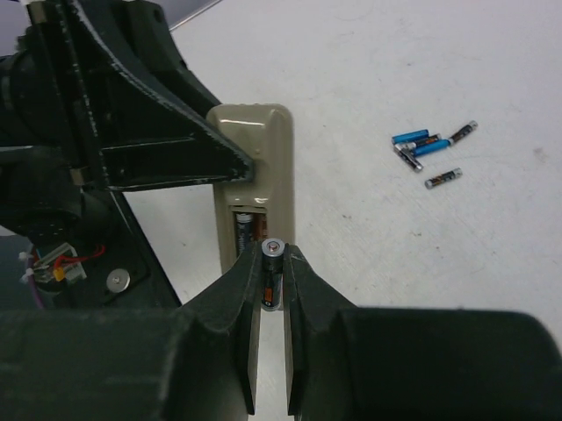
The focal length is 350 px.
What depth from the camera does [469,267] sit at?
36.6 cm

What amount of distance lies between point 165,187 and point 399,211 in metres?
0.289

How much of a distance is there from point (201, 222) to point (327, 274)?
0.166 metres

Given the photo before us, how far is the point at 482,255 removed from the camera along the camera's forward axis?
368 millimetres

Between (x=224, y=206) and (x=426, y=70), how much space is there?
38.3 cm

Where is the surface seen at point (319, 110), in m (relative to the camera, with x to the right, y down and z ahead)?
(0.053, -0.130, 0.458)

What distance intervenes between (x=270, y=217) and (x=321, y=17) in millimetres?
431

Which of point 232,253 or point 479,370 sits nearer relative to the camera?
point 479,370

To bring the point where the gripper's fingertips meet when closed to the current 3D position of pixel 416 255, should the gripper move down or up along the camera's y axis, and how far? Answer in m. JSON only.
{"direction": "down", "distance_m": 0.032}

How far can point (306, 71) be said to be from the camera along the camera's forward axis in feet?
1.584

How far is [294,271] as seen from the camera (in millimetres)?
109

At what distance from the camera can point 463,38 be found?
0.462 meters

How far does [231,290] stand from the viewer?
9.2cm

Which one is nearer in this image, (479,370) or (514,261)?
(479,370)

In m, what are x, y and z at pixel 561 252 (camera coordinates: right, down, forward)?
(0.295, 0.045, 0.357)

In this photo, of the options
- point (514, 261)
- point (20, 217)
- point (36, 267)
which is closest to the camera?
point (20, 217)

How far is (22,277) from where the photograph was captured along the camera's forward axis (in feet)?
1.433

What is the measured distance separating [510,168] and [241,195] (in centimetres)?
35.0

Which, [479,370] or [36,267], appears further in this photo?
[36,267]

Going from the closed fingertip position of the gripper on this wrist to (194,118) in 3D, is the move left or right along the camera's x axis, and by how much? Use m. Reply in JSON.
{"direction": "left", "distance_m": 0.040}

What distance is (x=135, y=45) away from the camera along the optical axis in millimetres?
202

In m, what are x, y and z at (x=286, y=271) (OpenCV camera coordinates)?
(0.003, 0.021, 0.118)

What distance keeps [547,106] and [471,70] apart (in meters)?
0.098

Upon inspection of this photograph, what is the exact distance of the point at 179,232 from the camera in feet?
1.411

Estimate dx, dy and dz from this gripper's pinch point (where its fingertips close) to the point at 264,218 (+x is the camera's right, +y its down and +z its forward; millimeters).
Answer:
(-6, -13, 54)

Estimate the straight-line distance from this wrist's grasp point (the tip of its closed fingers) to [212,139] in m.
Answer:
0.070

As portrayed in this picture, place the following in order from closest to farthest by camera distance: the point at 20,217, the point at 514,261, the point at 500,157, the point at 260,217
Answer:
the point at 260,217 < the point at 20,217 < the point at 514,261 < the point at 500,157
